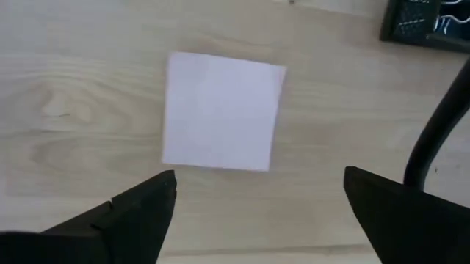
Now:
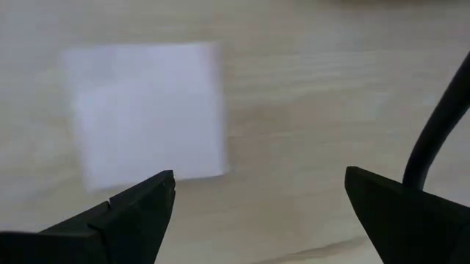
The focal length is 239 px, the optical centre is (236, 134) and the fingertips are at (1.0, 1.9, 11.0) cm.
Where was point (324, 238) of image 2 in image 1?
[331, 238]
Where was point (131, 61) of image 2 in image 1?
[217, 70]
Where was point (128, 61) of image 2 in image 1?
[216, 69]
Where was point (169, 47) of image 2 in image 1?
[249, 63]
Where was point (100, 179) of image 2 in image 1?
[171, 157]
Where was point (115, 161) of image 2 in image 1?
[185, 145]
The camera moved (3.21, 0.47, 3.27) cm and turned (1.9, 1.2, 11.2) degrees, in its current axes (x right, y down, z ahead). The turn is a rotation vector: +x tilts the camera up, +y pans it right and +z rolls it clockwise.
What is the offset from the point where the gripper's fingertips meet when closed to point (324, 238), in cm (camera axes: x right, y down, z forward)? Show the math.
Match in image 1: (331, 238)
Lens distortion: small
Without the rotation = (331, 238) rotated by (-1.9, -1.2, -11.2) degrees = (346, 226)
Shift in x = 346 - 324 = 22 px
Pixels from centre = 346 - 236 = 110 px
Depth = (focal length * move right - pixels from centre * move ahead) / shift = (239 * 3.21 - 110 * 3.27) / 22 = (767.19 - 359.7) / 22 = 407.49 / 22 = 18.5 cm
Right of the camera ≈ 6.8 cm
Down from the camera ≈ 8.2 cm
Offset = (right, down, depth) - fingertips = (6.8, 8.2, 18.5) - (1.0, 1.9, 11.0) = (5.8, 6.3, 7.5) cm
Would closing now pinch that exact spot? no
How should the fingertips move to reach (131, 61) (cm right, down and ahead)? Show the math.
Match in image 1: (217, 70)
Lens distortion: small
Without the rotation = (217, 70) rotated by (-1.9, -1.2, -11.2) degrees = (201, 84)
Shift in x = 201 - 131 = 70 px
Pixels from centre = 201 - 236 = -35 px
Depth = (focal length * move right - pixels from centre * move ahead) / shift = (239 * 3.21 - (-35) * 3.27) / 70 = (767.19 - (-114.45)) / 70 = 881.64 / 70 = 12.6 cm
Right of the camera = (x - centre x) * depth / focal length = (131 - 236) * 12.6 / 239 = -5.5 cm
Down from the camera = (y - centre y) * depth / focal length = (61 - 134) * 12.6 / 239 = -3.8 cm
Offset = (right, down, depth) - fingertips = (-5.5, -3.8, 12.6) - (1.0, 1.9, 11.0) = (-6.5, -5.7, 1.6) cm
Would closing now pinch that exact spot? no
